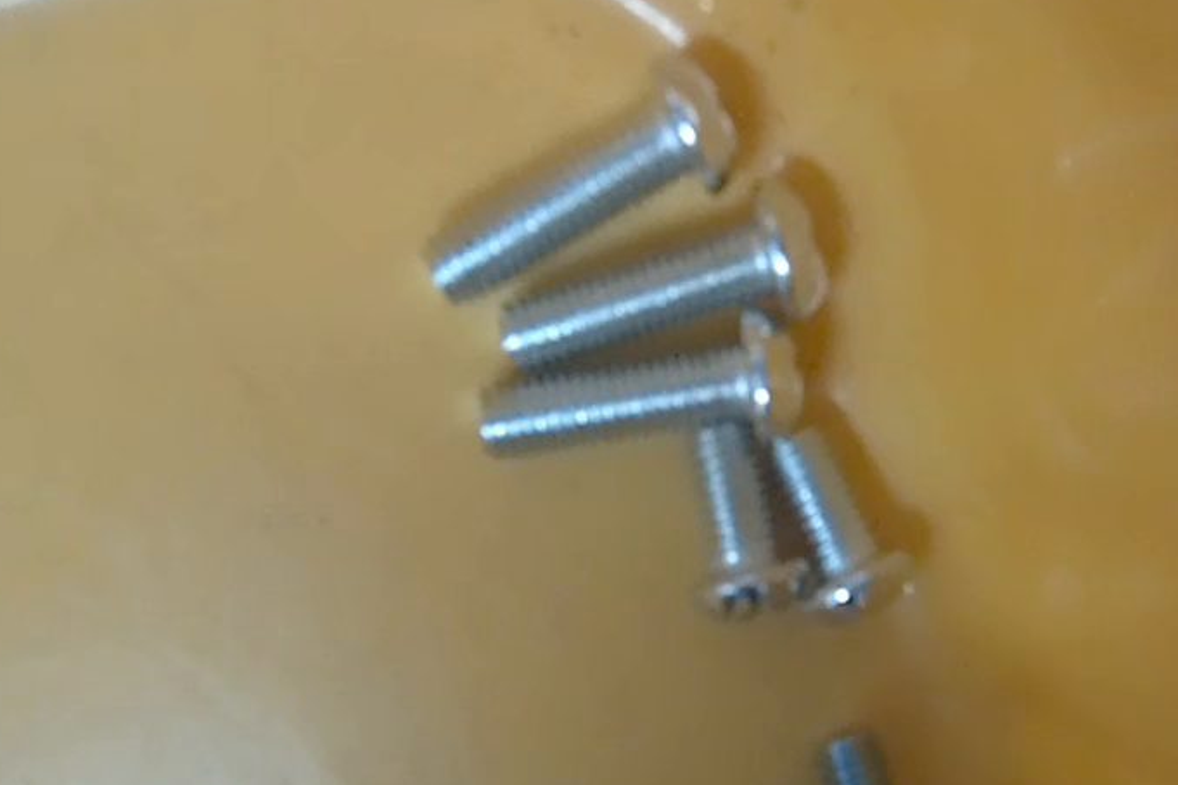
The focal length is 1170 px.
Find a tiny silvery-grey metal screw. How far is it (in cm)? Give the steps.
Location: (663, 144)
Opposite edges: (481, 293), (719, 100)
Size in the image = sqrt((719 - 481)^2 + (293 - 100)^2) = 306 px
True size ≈ 2.2 cm
Distance from the camera = focal length * true size / size in the image = 1170 * 2.2 / 306 = 8.4 cm
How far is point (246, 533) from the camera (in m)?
0.088
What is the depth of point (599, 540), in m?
0.090
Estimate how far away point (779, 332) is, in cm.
8.7
